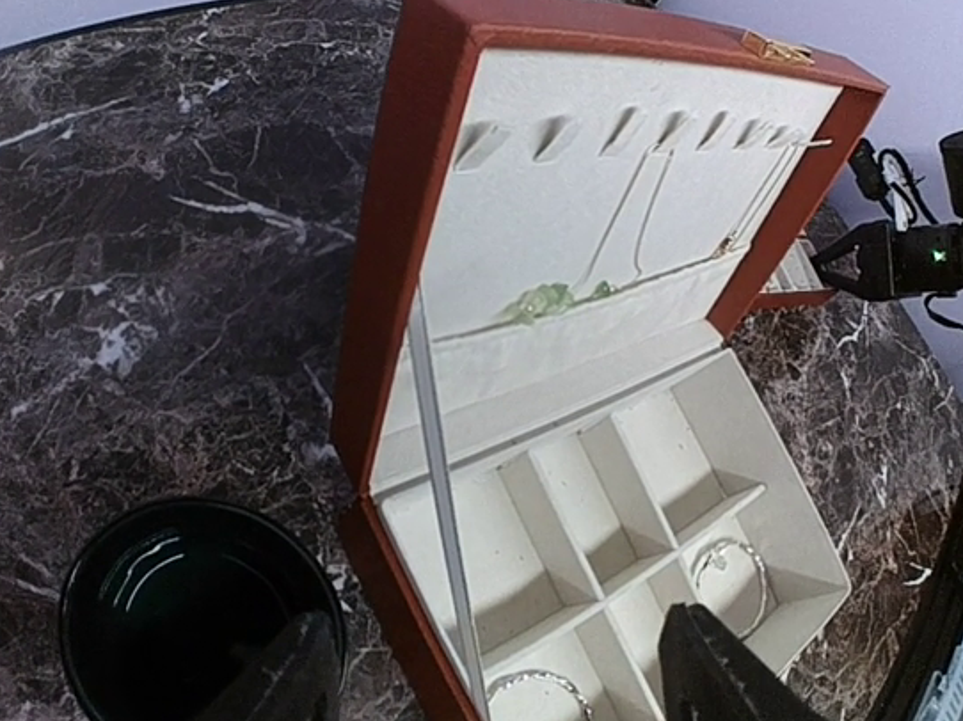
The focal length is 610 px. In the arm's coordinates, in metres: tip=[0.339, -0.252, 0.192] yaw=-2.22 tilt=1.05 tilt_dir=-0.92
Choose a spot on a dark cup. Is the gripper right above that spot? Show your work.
Dark cup: pixel (185, 586)
Where the gripper would land: (327, 650)
Gap right in the picture ≈ -0.062 m
Gap up in the picture ≈ 0.019 m
Picture right, in the arm's axes = (cos(yaw), sin(yaw)) = (cos(-2.22), sin(-2.22)) = (-0.605, -0.797)
Picture up, in the arm's axes = (-sin(yaw), cos(yaw)) = (0.797, -0.605)
Move = gap right × picture right + gap up × picture up = -0.062 × (-0.605, -0.797) + 0.019 × (0.797, -0.605) = (0.053, 0.038) m
Target = tip + move = (0.339, -0.252) + (0.053, 0.038) = (0.392, -0.214) m
Length of the move = √(0.053² + 0.038²) = 0.065 m
Lined up (within 0.02 m)? 0.065 ≥ 0.02, so no
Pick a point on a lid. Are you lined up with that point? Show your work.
Lid: pixel (596, 174)
Where the gripper would land: (327, 650)
Gap right in the picture ≈ 0.039 m
Gap up in the picture ≈ 0.132 m
Picture right, in the arm's axes = (cos(yaw), sin(yaw)) = (cos(-2.22), sin(-2.22)) = (-0.605, -0.797)
Picture up, in the arm's axes = (-sin(yaw), cos(yaw)) = (0.797, -0.605)
Move = gap right × picture right + gap up × picture up = 0.039 × (-0.605, -0.797) + 0.132 × (0.797, -0.605) = (0.082, -0.111) m
Target = tip + move = (0.339, -0.252) + (0.082, -0.111) = (0.421, -0.363) m
Length of the move = √(0.082² + (-0.111)²) = 0.138 m
Lined up (within 0.02 m)? 0.138 ≥ 0.02, so no
